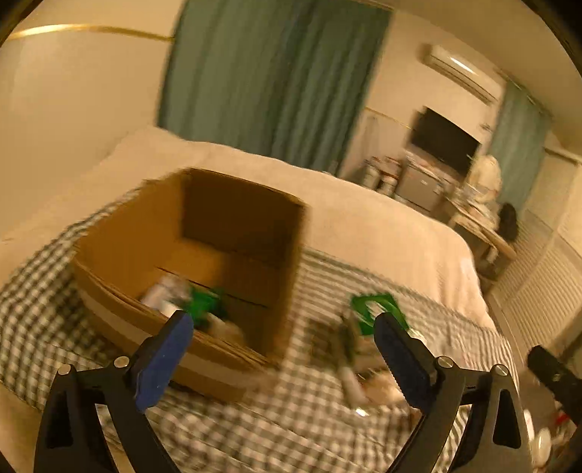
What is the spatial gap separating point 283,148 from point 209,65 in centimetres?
146.2

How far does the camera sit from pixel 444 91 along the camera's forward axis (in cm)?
159.7

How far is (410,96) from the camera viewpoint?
5.778 ft

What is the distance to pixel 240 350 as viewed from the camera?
0.465 feet

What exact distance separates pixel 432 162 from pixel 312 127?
4.237 ft

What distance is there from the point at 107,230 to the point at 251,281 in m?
0.24

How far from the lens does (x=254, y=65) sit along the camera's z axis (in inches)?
58.06

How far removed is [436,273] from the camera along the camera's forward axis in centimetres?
53.9

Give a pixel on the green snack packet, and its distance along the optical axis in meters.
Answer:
[202, 305], 0.254 meters

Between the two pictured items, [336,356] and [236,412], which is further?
[336,356]

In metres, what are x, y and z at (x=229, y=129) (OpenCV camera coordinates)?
(-0.473, -0.849, 1.651)

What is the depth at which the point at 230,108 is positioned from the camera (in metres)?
1.50

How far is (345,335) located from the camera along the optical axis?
323 millimetres

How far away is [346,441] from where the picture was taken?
0.20m

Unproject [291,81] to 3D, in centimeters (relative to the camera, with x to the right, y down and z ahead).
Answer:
(1.8, -161.6, 202.4)

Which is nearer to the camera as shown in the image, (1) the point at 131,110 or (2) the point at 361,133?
(1) the point at 131,110

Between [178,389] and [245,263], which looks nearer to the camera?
[178,389]

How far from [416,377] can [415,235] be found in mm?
626

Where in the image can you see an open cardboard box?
(140, 231)
